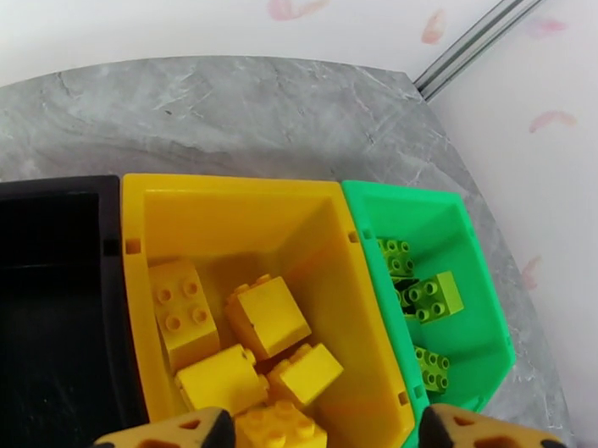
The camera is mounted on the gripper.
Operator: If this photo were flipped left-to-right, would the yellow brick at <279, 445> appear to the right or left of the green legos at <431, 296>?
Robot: Right
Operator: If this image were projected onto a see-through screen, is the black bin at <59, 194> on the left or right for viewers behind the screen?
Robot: Right
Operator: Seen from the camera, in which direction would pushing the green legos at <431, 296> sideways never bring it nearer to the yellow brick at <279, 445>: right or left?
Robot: Right
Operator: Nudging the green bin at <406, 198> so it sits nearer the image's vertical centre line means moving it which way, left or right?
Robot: Left
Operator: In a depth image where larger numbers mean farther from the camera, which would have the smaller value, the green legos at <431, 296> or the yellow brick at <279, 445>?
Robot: The yellow brick
